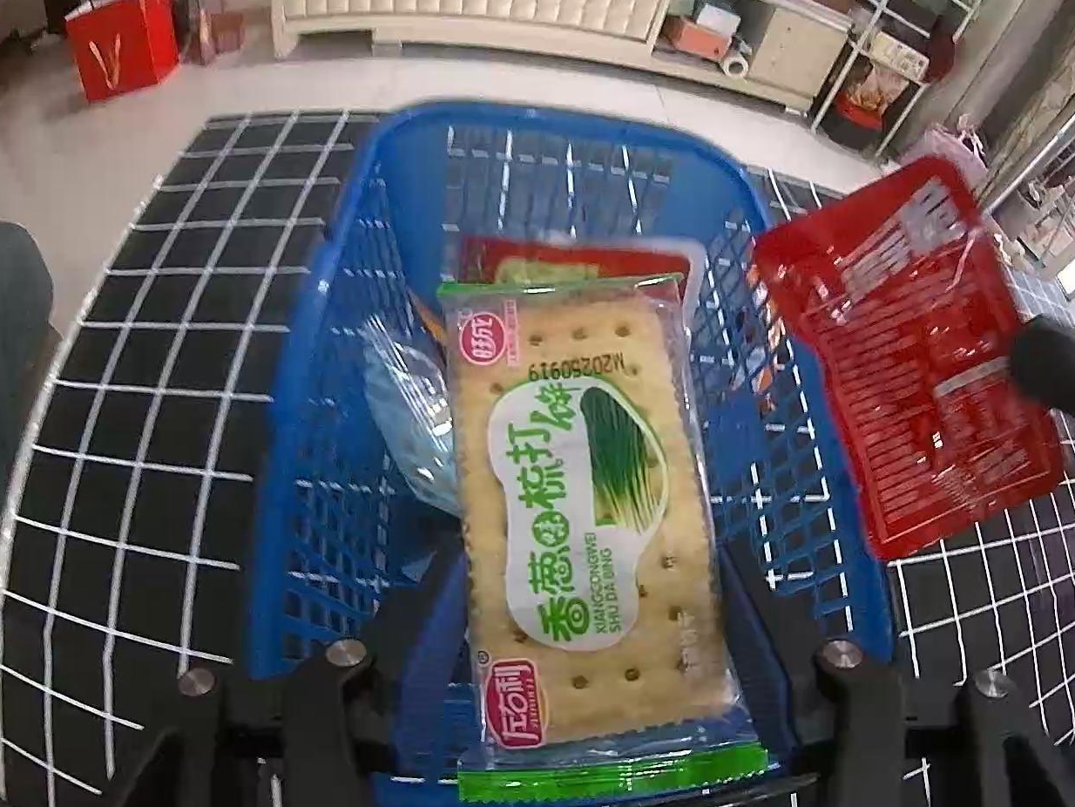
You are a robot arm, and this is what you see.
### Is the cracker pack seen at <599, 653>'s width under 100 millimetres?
Yep

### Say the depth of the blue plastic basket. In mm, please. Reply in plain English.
Approximately 234 millimetres.

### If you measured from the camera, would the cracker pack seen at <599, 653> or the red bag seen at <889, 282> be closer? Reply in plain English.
The cracker pack is nearer.

